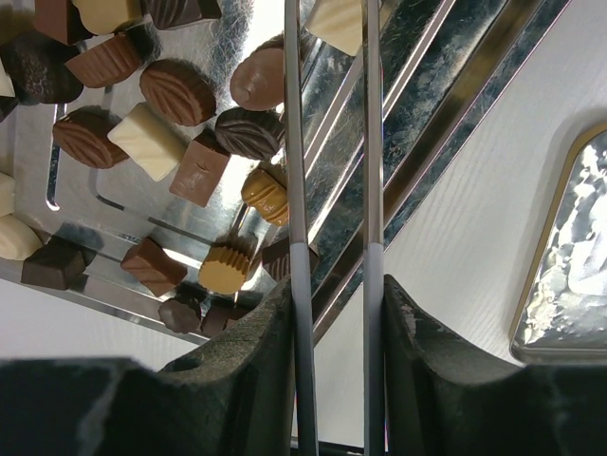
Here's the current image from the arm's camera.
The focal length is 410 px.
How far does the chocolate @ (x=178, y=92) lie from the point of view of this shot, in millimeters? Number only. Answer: 199
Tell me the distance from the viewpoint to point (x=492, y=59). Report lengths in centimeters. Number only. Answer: 18.5
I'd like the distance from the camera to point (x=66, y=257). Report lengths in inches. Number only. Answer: 10.8
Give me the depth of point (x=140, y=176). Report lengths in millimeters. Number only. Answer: 246
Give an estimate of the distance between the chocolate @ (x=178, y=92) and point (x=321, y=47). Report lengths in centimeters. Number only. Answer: 7.1
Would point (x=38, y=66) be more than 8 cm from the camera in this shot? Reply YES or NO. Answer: YES
